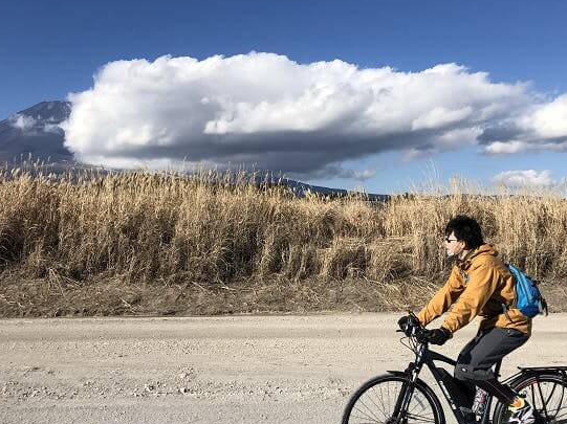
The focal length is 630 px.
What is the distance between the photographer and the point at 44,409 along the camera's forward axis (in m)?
5.80

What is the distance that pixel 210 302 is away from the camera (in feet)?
38.1

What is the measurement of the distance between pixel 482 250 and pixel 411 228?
1004 cm

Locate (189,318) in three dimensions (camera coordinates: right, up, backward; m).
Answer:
(-1.57, -1.79, -10.57)

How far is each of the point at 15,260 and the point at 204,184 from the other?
4.49 metres

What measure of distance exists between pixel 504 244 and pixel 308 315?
552 centimetres

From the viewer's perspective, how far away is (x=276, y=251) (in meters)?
13.5

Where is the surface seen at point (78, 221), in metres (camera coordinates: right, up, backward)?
(-4.34, -0.20, -13.43)

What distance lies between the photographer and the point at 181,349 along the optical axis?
8265mm

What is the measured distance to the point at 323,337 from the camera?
905cm

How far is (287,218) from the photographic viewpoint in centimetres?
1466

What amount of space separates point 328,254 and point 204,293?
2.76 m

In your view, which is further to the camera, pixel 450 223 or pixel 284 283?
pixel 284 283

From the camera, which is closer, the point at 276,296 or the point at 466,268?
the point at 466,268

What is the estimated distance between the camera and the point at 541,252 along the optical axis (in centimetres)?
1369

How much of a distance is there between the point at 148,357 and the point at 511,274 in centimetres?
490

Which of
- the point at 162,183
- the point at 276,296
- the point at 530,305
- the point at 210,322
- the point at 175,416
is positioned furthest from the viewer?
the point at 162,183

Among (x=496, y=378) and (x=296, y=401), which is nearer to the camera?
(x=496, y=378)

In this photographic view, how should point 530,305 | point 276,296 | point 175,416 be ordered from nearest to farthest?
point 530,305, point 175,416, point 276,296

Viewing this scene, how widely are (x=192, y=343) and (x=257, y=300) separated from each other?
129 inches

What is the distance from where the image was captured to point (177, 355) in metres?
7.92

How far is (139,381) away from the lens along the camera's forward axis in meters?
6.74

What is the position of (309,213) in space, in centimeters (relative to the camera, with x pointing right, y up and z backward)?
(63, -3, -1498)
